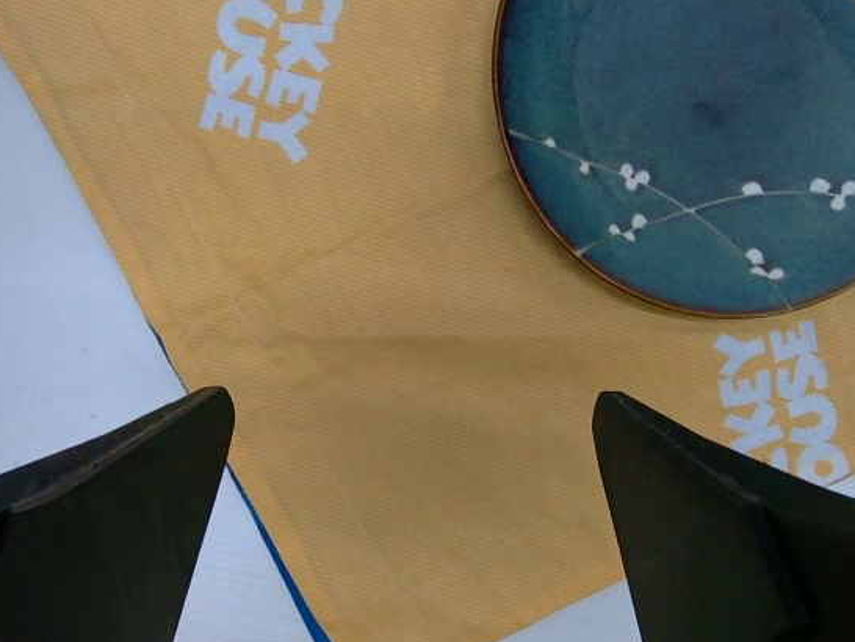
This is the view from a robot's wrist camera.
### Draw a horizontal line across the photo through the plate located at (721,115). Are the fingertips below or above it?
Below

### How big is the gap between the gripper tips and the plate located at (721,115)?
Around 22.3 cm

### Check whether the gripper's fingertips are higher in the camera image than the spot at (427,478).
Yes

